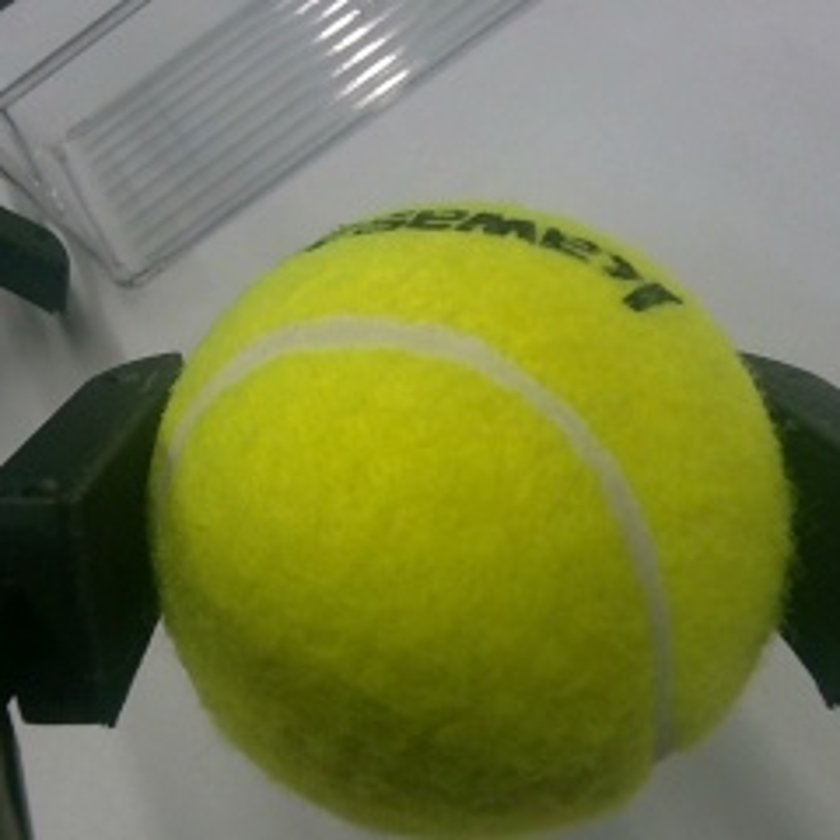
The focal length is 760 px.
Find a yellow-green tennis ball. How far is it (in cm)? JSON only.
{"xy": [474, 526], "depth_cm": 6.2}
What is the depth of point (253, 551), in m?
0.066
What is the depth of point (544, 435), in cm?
6.3
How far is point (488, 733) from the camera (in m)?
0.064
